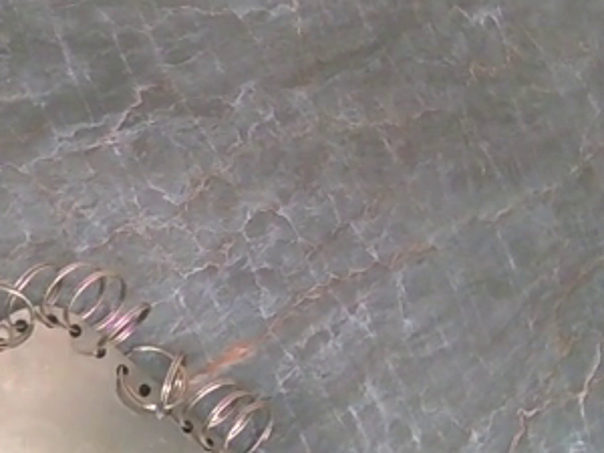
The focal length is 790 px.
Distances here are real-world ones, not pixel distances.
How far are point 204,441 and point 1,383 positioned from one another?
7.3 cm

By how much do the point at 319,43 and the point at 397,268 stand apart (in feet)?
0.321

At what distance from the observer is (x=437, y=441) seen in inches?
13.13

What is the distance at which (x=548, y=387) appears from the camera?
39.0 cm

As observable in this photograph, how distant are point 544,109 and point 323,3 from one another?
0.150 m

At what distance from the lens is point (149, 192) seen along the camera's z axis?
0.265 m

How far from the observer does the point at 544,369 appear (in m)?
0.390

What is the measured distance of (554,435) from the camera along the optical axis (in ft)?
1.265

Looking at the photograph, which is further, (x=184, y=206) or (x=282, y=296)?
(x=282, y=296)

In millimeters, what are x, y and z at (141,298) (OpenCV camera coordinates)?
(-52, 24, 254)

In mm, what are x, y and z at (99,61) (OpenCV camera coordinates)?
(-68, -55, 261)

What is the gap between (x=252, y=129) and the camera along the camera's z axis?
0.300m

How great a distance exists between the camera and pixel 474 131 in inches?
15.34

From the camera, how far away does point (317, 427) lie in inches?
11.54

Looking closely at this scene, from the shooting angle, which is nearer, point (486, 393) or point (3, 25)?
point (3, 25)

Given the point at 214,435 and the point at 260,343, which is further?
the point at 260,343

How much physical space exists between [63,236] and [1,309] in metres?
0.031
